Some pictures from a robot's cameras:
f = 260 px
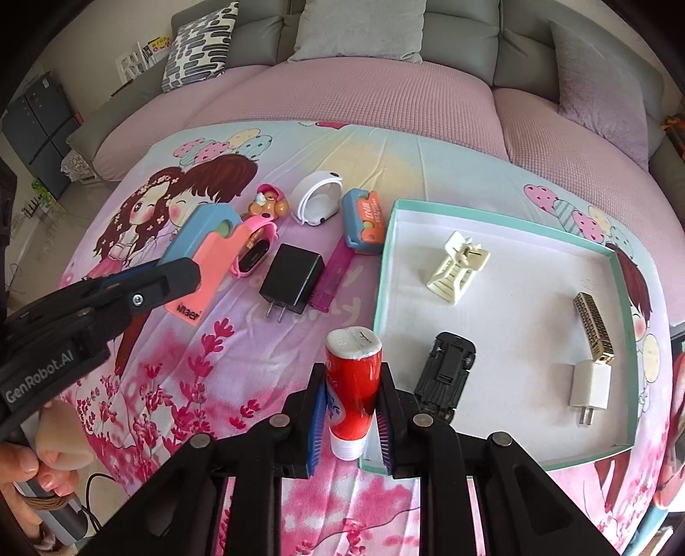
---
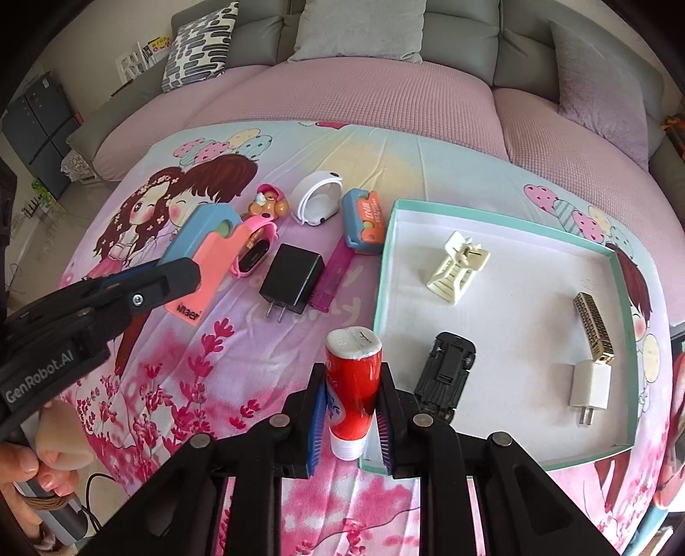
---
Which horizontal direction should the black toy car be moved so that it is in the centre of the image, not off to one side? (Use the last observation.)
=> left
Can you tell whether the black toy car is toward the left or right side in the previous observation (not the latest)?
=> right
